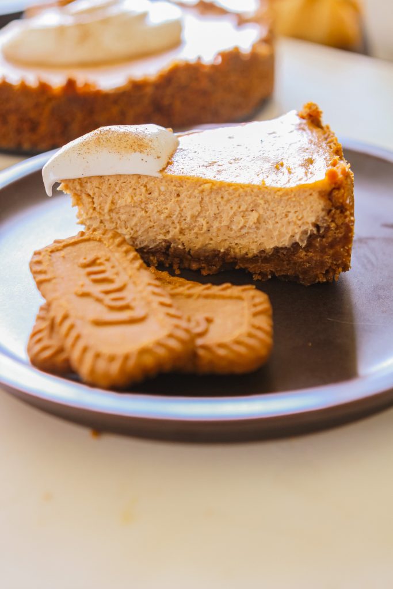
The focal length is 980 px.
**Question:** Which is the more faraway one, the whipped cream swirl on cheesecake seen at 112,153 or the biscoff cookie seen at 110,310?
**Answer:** the whipped cream swirl on cheesecake

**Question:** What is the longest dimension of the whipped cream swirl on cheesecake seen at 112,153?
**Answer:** 4.8 centimeters

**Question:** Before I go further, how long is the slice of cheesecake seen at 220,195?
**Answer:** 10.9 centimeters

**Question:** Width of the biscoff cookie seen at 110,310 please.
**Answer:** 3.4 centimeters

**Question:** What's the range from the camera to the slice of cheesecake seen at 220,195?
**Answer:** 33.6 centimeters

